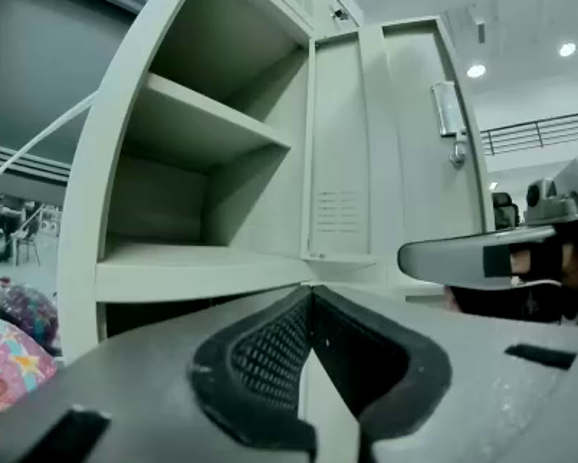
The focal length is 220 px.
**Question:** Give me the range from the camera to the point at <400, 0>. Answer in m. Number only.
**Answer:** 0.970

**Question:** Give me the range from the camera to the point at <360, 332>. Answer in m. Number only.
**Answer:** 0.079

**Question:** Give me the range from the camera to the point at <253, 282>. Answer in m. Number only.
**Answer:** 0.254

**Question:** Give me the range from the camera to the point at <138, 115>. Answer in m. Number only.
**Answer:** 0.266

**Question:** Give me the range from the camera to the point at <240, 91>. Answer in m. Number only.
**Answer:** 0.531

**Question:** Give me the range from the camera to the point at <396, 120>. Answer in m. Number only.
**Answer:** 0.262

